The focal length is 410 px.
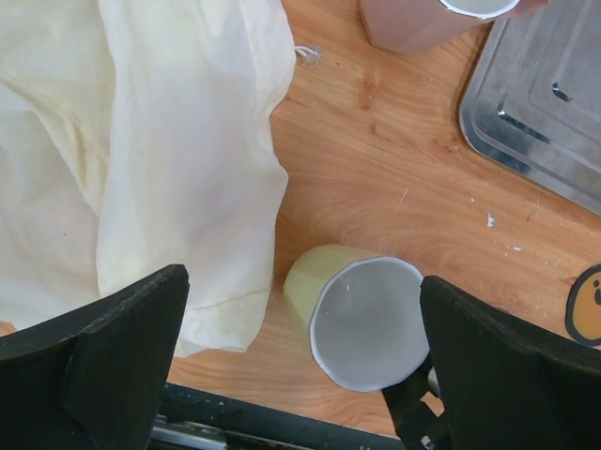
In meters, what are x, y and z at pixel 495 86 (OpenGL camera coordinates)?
(0.176, 0.125, -0.363)

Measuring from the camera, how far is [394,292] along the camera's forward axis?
0.864ft

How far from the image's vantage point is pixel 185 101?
10.76 inches

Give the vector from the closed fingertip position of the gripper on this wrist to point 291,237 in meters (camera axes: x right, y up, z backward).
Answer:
(-0.008, 0.009, -0.190)

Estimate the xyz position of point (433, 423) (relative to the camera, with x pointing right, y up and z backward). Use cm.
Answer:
(6.7, -10.0, -20.1)

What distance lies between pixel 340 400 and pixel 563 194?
11.37 inches

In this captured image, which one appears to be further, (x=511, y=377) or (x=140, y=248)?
(x=140, y=248)

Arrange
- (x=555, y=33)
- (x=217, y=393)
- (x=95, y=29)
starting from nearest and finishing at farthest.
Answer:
(x=95, y=29), (x=217, y=393), (x=555, y=33)

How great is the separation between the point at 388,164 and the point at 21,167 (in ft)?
0.897

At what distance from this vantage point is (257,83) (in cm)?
27.0

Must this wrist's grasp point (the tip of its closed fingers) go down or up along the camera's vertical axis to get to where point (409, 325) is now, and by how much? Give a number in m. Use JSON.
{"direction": "down", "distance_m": 0.044}

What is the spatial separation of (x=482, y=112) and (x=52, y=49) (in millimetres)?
335

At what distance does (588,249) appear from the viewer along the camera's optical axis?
40.6cm

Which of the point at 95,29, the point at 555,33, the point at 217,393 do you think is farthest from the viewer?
the point at 555,33

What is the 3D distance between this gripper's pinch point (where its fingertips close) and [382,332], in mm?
136

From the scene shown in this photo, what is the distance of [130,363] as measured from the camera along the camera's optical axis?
0.102 meters

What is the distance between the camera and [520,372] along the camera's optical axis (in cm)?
7.8

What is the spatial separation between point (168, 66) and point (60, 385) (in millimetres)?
230

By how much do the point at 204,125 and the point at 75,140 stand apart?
0.271 ft

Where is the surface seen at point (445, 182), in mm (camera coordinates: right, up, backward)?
(131, 38, -365)

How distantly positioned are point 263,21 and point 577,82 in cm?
31.2

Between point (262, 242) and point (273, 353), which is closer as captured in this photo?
point (262, 242)

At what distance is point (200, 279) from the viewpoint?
281 mm

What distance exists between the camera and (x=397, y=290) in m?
0.262

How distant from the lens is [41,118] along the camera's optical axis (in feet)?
0.804

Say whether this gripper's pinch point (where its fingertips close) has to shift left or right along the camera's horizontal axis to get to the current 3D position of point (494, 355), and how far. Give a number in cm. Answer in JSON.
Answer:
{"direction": "right", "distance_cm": 4.2}

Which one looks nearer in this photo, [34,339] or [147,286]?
[34,339]
